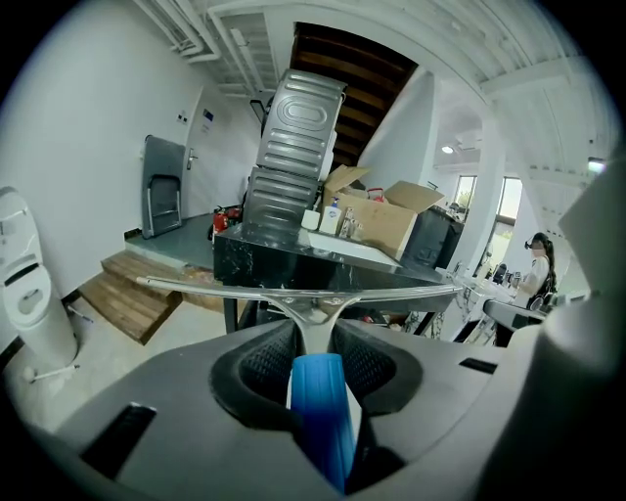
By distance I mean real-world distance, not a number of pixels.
<question>Distance of the point at [348, 130] relative to the point at [312, 162]? Reply in plain English.</question>
<answer>Going straight from the point at [312, 162] to the point at [348, 130] covers 1.530m.</answer>
<question>What's the distance from my viewpoint to the point at [275, 251]? Reply in plain English.</question>
<answer>The z-distance from the camera to the point at [275, 251] is 0.411m.</answer>
<question>depth of the point at [238, 145]
Reply in plain English.</question>
<answer>The depth of the point at [238, 145] is 2.809m.</answer>
<question>Tell me how far into the scene the point at [243, 285] sits, measured from the camera. Reply in plain English.</question>
<answer>The distance between the camera and the point at [243, 285] comes out to 0.439m.</answer>
<question>What is the distance between the camera and the point at [442, 248]? Reply in plain English.</question>
<answer>Judging by eye, the point at [442, 248] is 1.417m from the camera.</answer>
<question>What's the camera depth reading for the point at [431, 131]? Reply in plain English.</question>
<answer>Seen from the camera, the point at [431, 131] lies at a depth of 0.902m.</answer>
